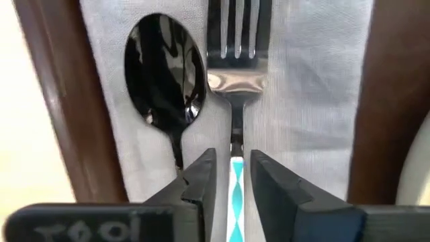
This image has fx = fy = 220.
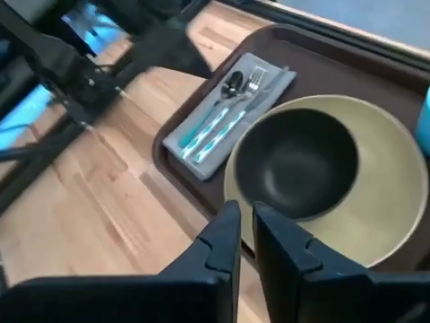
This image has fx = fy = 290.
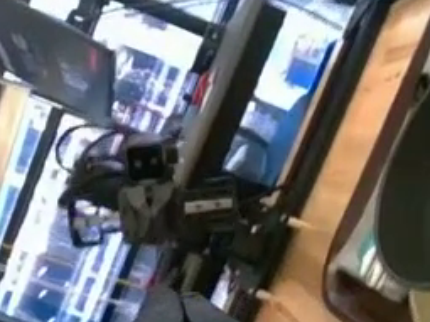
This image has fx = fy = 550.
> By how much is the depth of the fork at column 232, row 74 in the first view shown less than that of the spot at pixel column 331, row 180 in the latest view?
61.9 centimeters
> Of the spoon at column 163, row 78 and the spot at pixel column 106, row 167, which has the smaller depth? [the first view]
the spoon at column 163, row 78
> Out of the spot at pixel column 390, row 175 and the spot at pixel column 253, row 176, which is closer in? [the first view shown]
the spot at pixel column 253, row 176
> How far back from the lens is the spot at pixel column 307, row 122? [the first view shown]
about 10.6 centimeters
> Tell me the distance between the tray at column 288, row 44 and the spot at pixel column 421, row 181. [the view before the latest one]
about 33.3 centimeters
